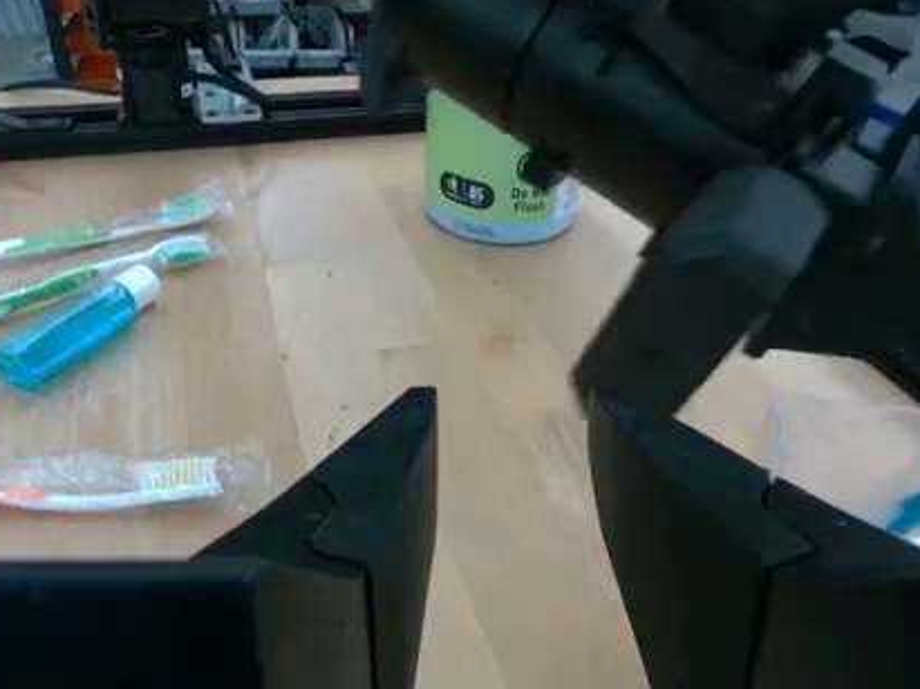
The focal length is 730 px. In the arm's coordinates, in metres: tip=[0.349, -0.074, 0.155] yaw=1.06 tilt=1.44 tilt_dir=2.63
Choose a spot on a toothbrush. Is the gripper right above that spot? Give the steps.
Toothbrush: at (182, 251)
Going straight down, the gripper lands: below the image
Error right in the image ≈ -0.166 m
Error up in the image ≈ 0.306 m
Image right, in the arm's axes = (cos(yaw), sin(yaw)) = (cos(1.06), sin(1.06)) = (0.489, 0.872)
Image up, in the arm's axes = (-sin(yaw), cos(yaw)) = (-0.872, 0.489)
Move = error right × image right + error up × image up = -0.166 × (0.489, 0.872) + 0.306 × (-0.872, 0.489) = (-0.348, 0.005) m
Target = tip + move = (0.349, -0.074) + (-0.348, 0.005) = (0.001, -0.069) m
Length of the move = √((-0.348)² + 0.005²) = 0.348 m
Lined up (within 0.02 m)? 0.348 ≥ 0.02, so no
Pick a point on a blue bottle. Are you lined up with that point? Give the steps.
Blue bottle: at (72, 332)
Going straight down, the gripper lands: below the image
Error right in the image ≈ -0.191 m
Error up in the image ≈ 0.214 m
Image right, in the arm's axes = (cos(yaw), sin(yaw)) = (cos(1.06), sin(1.06)) = (0.489, 0.872)
Image up, in the arm's axes = (-sin(yaw), cos(yaw)) = (-0.872, 0.489)
Move = error right × image right + error up × image up = -0.191 × (0.489, 0.872) + 0.214 × (-0.872, 0.489) = (-0.280, -0.062) m
Target = tip + move = (0.349, -0.074) + (-0.280, -0.062) = (0.069, -0.136) m
Length of the move = √((-0.280)² + (-0.062)²) = 0.287 m
Lined up (within 0.02 m)? 0.287 ≥ 0.02, so no
